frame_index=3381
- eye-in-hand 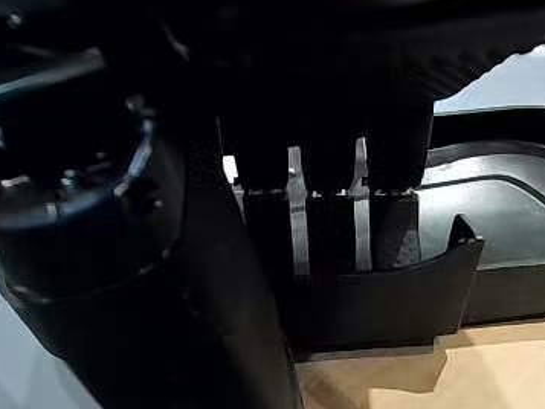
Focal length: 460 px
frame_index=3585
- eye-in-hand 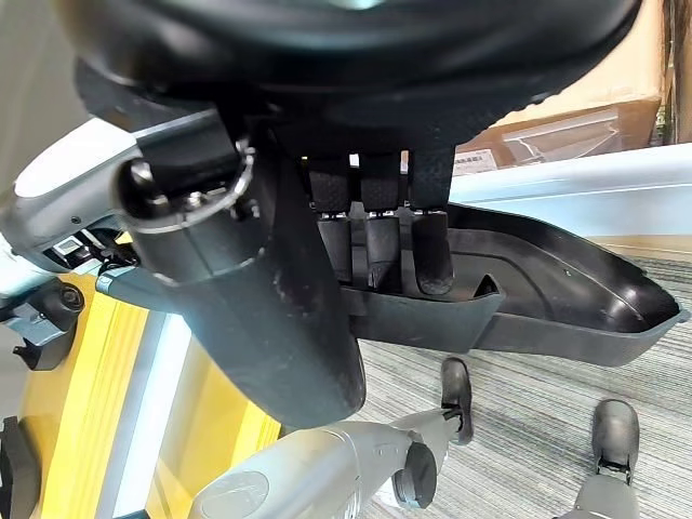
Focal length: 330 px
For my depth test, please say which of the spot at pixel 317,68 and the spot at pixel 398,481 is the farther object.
The spot at pixel 398,481, by depth.
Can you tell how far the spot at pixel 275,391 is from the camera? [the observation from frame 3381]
Roughly 0.072 m from the viewpoint.
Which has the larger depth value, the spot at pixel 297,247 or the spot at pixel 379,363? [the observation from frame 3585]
That would be the spot at pixel 379,363.
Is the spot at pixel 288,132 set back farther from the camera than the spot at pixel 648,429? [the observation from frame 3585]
No.
